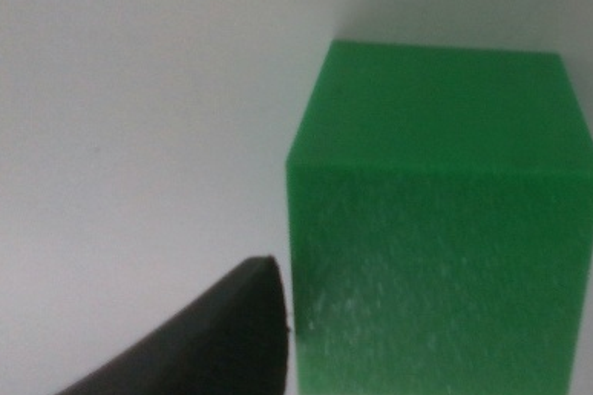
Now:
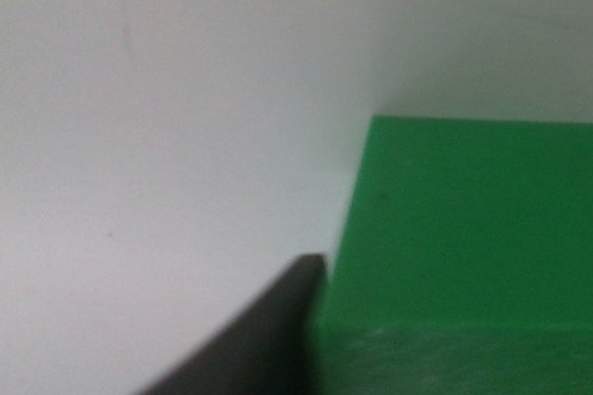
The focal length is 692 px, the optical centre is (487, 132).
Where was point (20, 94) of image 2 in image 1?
[34, 20]
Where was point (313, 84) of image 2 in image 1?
[284, 17]
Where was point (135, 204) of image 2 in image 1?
[128, 122]
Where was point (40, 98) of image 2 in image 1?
[51, 24]
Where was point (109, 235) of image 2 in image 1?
[103, 150]
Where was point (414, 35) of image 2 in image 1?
out of view
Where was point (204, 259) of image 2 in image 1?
[186, 174]
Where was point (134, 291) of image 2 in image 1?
[122, 205]
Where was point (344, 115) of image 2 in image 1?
[310, 44]
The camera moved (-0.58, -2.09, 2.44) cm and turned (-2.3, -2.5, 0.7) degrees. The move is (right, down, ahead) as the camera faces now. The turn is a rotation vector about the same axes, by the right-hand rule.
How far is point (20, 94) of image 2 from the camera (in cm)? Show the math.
Match in image 1: (34, 20)
Lens distortion: small
With the camera's turn undone = (34, 20) rotated by (2.3, 2.5, -0.7) degrees = (72, 0)
Parallax in y = 0 - 94 = -94 px
Pixels from centre = 0 - 132 = -132 px
Depth = (focal length · move down - pixels from centre · move ahead) / parallax = (692 · (-2.09) - (-132) · 2.44) / (-94) = (-1446.28 - (-322.08)) / (-94) = -1124.2 / (-94) = 12.0 cm
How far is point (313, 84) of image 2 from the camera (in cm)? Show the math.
Match in image 1: (284, 17)
Lens distortion: small
With the camera's turn undone = (284, 17) rotated by (2.3, 2.5, -0.7) degrees = (313, -8)
Parallax in y = -8 - 84 = -92 px
Pixels from centre = -8 - 132 = -140 px
Depth = (focal length · move down - pixels from centre · move ahead) / parallax = (692 · (-2.09) - (-140) · 2.44) / (-92) = (-1446.28 - (-341.6)) / (-92) = -1104.68 / (-92) = 12.0 cm
